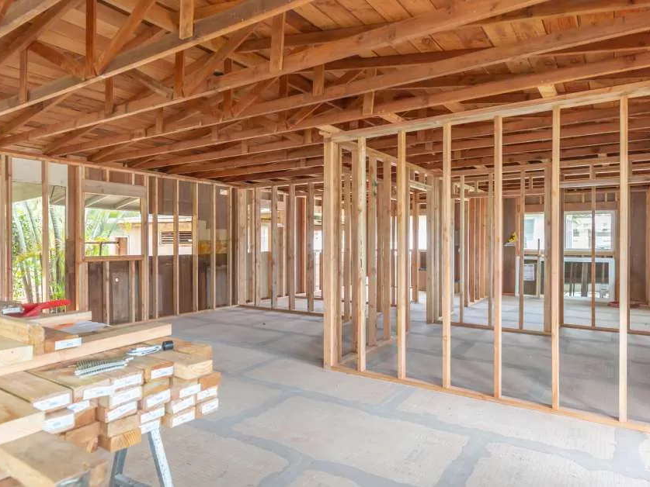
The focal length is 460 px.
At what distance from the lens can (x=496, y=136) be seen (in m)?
3.88

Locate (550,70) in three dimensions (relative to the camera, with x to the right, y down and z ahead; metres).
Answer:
(1.63, -1.26, 3.43)

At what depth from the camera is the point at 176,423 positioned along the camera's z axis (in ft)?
5.98

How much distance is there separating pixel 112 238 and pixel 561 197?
24.1 feet

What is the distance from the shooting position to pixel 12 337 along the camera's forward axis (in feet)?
5.68

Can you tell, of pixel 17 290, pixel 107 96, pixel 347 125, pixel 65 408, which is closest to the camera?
pixel 65 408

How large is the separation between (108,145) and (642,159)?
7172 mm

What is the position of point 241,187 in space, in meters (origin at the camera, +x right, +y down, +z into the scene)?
(-1.69, -1.14, 9.34)

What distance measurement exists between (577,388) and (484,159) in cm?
379

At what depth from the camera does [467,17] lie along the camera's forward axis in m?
2.35

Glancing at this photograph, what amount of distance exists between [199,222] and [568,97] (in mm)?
6663

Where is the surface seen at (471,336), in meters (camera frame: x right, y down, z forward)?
(2.07, 1.31, 6.64)

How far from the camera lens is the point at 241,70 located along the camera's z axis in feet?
10.7

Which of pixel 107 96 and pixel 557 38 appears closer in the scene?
pixel 557 38

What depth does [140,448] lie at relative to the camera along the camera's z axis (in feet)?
9.82

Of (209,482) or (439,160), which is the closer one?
(209,482)

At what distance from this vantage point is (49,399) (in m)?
1.46

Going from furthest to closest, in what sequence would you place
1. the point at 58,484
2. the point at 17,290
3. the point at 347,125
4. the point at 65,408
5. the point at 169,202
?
1. the point at 169,202
2. the point at 17,290
3. the point at 347,125
4. the point at 65,408
5. the point at 58,484

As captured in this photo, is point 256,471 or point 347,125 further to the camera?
point 347,125

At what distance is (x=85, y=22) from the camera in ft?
10.4

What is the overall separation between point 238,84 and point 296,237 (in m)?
8.55

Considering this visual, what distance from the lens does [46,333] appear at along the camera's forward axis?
75.8 inches

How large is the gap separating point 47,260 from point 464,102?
229 inches
